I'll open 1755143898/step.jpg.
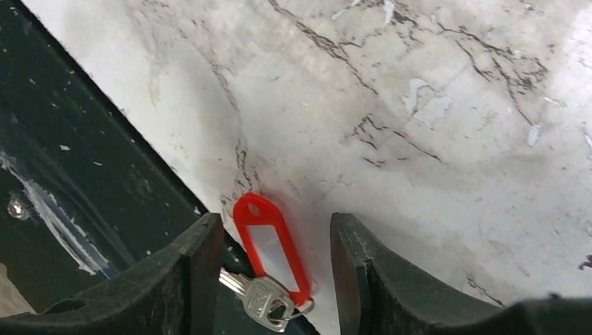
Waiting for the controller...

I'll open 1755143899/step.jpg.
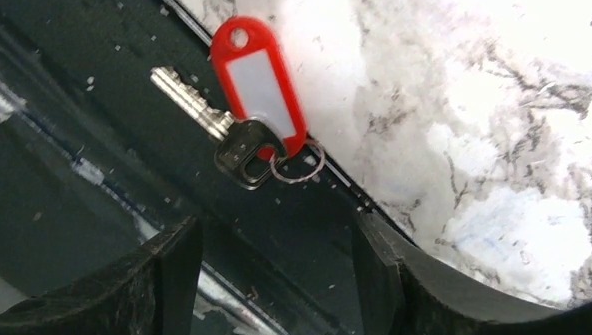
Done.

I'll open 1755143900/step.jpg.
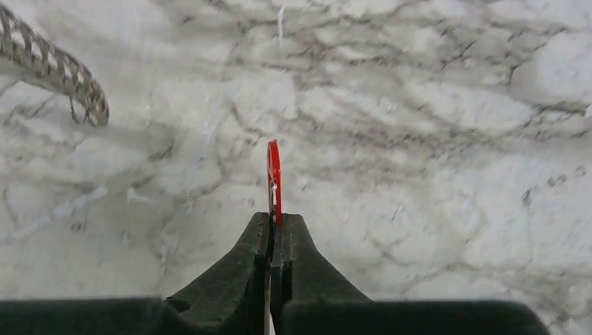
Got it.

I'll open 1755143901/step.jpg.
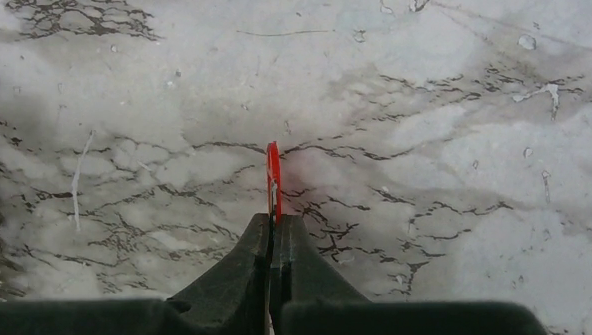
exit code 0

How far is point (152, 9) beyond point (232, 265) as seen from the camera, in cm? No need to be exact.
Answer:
8 cm
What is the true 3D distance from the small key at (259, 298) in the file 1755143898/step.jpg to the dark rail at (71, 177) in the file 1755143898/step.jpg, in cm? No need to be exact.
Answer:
10 cm
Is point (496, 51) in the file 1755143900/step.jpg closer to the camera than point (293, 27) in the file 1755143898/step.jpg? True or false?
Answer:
false
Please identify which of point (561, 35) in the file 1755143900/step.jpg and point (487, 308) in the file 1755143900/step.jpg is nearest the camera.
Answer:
point (487, 308) in the file 1755143900/step.jpg
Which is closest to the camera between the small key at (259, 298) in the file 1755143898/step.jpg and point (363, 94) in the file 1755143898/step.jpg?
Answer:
point (363, 94) in the file 1755143898/step.jpg
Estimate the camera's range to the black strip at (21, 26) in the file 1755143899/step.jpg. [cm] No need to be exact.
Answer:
14 cm
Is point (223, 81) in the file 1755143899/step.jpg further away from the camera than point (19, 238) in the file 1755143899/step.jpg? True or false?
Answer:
false
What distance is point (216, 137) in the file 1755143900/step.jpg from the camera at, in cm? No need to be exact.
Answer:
26 cm
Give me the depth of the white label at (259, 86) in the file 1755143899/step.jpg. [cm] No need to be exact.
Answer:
14 cm
